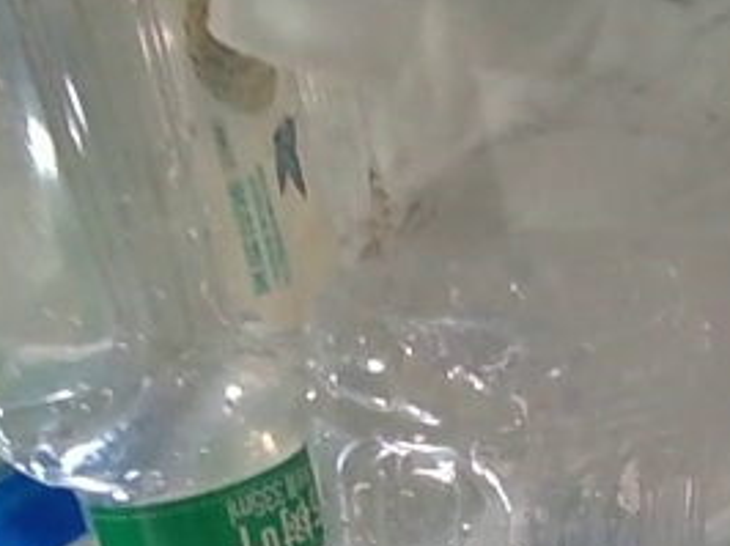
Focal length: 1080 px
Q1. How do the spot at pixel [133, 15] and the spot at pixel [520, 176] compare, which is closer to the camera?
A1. the spot at pixel [133, 15]

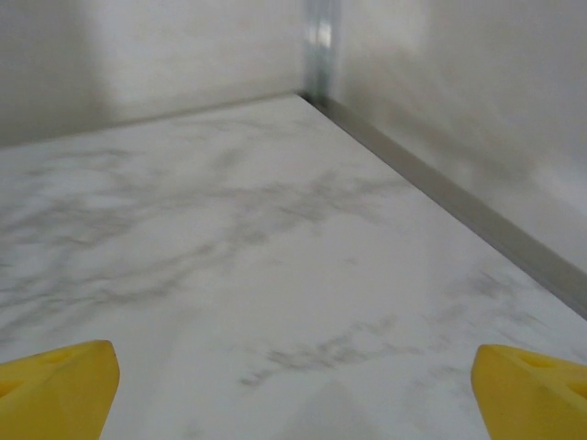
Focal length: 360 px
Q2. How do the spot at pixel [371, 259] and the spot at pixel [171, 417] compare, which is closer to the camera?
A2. the spot at pixel [171, 417]

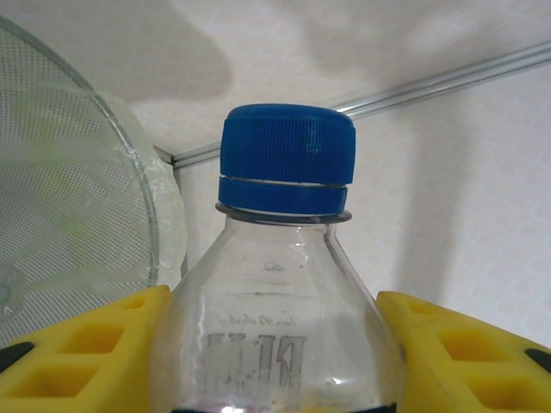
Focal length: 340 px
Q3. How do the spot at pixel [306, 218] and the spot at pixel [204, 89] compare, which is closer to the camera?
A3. the spot at pixel [306, 218]

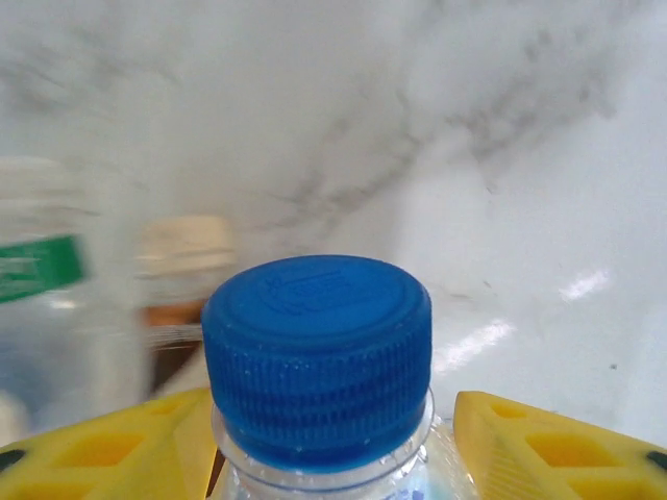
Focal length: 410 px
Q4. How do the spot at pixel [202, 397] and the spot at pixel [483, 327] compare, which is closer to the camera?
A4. the spot at pixel [202, 397]

